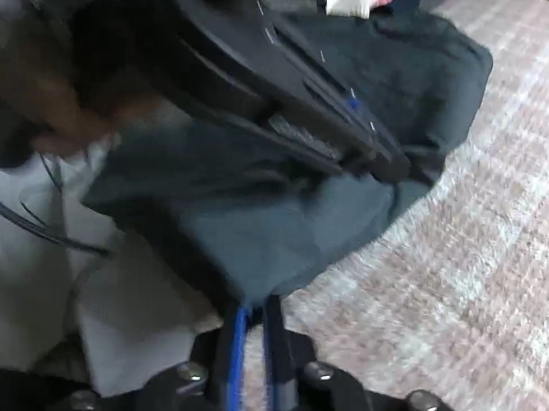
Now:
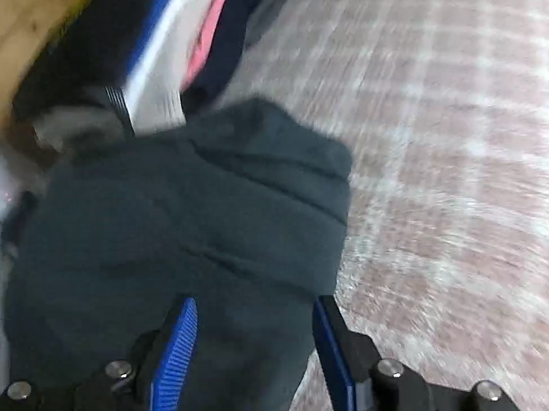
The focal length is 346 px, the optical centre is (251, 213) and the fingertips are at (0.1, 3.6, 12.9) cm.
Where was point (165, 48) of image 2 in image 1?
out of view
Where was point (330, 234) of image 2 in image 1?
[469, 96]
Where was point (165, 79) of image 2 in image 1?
out of view
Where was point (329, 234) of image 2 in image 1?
[468, 95]
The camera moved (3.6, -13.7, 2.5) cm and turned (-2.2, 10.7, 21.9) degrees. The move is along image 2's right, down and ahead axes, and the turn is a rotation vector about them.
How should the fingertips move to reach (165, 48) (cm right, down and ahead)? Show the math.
Same point in image 1: out of view, so can't triangulate
Depth ≈ 26.5 cm
Right of the camera ≈ -7.4 cm
Down from the camera ≈ -14.1 cm
Offset = (right, down, depth) - fingertips = (-7.4, -14.1, 26.5) - (0.1, 3.6, 12.9) = (-7.5, -17.7, 13.6) cm
Between the fingers? no
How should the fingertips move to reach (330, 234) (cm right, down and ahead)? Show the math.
Same point in image 1: (469, 96)
Lens distortion: too large to triangulate
Depth ≈ 17.1 cm
Right of the camera = (x - centre x) · depth / focal length = (330 - 251) · 17.1 / 346 = 3.9 cm
Down from the camera = (y - centre y) · depth / focal length = (234 - 213) · 17.1 / 346 = 1.0 cm
Offset = (right, down, depth) - fingertips = (3.9, 1.0, 17.1) - (0.1, 3.6, 12.9) = (3.8, -2.6, 4.2) cm
Between the fingers? no
